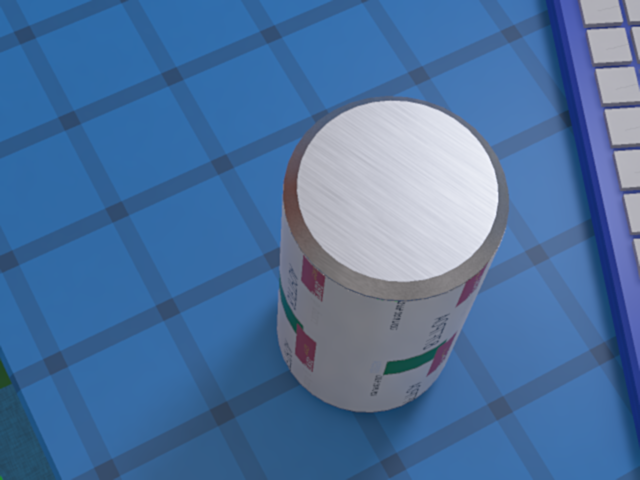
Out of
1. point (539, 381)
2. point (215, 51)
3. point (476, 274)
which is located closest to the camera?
point (476, 274)

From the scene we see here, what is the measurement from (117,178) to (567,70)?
18.9 centimetres

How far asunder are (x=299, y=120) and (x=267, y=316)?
86 millimetres

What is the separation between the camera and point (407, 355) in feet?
1.25

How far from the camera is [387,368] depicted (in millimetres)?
392

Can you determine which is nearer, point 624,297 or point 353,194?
point 353,194

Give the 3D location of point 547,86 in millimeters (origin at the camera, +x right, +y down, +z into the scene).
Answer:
(96, -64, 505)

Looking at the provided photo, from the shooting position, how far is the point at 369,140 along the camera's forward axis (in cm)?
35.1

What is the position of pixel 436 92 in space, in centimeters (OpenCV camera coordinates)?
(4.9, -6.2, 50.1)

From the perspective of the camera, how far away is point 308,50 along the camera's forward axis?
50.7 centimetres

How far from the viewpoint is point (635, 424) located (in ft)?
1.46

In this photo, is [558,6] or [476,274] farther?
[558,6]

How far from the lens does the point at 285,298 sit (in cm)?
39.4

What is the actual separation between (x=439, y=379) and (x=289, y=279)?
103 mm

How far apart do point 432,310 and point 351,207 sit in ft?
0.13

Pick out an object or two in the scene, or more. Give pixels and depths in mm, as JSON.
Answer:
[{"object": "can", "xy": [384, 248], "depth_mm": 337}]

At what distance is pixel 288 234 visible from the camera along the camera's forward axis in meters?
0.35

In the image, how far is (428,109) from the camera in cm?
35.6
